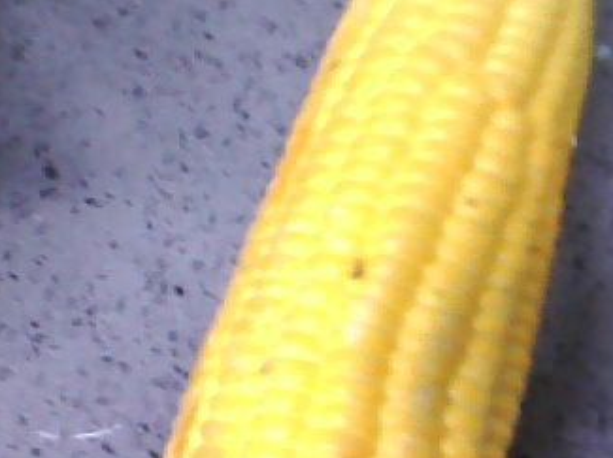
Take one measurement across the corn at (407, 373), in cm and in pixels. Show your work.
Physical size ≈ 4.3 cm
Edges: (212, 328), (519, 399)
Size in pixels = √((519 − 212)² + (399 − 328)²) = 315 px
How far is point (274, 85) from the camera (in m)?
0.191
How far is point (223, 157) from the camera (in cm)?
18.9
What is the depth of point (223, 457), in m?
0.113
